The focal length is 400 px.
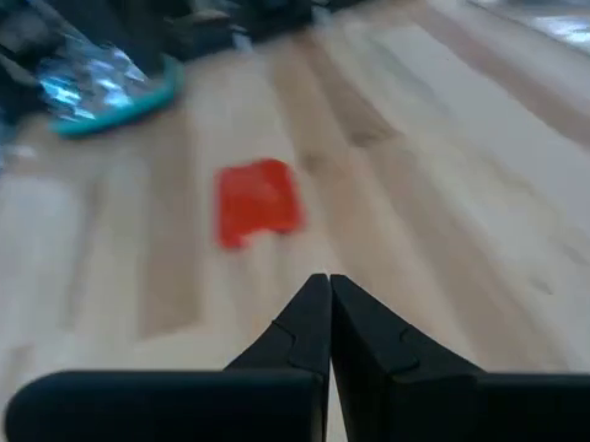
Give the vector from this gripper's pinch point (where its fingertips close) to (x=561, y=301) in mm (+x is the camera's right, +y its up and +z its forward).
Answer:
(122, -21, 89)

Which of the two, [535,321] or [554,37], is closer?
[535,321]

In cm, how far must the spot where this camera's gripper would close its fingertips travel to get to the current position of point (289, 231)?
16.5

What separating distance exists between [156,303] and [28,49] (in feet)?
1.355

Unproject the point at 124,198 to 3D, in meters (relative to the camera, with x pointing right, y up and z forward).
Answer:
(-0.149, 0.020, 0.348)

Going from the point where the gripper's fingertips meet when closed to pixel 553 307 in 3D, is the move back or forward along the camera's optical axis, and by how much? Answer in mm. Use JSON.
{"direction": "forward", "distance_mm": 88}

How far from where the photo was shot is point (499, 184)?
25.9cm

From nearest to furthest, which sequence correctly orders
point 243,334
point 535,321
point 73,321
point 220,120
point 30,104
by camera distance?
point 535,321
point 243,334
point 73,321
point 220,120
point 30,104

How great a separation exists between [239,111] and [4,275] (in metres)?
0.250

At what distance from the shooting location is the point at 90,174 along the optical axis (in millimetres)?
390

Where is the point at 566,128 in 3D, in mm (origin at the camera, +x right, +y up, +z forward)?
(189, 65, 279)

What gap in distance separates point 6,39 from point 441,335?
57.5 cm

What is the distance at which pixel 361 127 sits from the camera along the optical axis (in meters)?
0.337

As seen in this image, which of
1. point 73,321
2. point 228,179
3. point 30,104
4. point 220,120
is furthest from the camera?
point 30,104

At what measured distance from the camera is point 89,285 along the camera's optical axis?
0.934ft

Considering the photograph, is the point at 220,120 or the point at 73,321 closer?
the point at 73,321

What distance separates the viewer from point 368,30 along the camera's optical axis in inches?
18.25

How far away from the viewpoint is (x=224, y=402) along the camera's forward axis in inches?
1.34

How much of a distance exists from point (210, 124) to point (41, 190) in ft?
0.588

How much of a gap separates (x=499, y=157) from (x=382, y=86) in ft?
0.460

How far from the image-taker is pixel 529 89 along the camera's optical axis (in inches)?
12.49

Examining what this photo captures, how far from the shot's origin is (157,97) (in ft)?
1.426

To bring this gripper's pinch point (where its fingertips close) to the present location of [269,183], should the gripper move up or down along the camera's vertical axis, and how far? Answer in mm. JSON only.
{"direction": "up", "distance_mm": 48}

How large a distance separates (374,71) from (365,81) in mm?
19

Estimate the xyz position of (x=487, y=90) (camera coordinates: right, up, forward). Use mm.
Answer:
(158, 108, 329)

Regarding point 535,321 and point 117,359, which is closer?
point 535,321

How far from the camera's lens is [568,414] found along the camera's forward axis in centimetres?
3.5
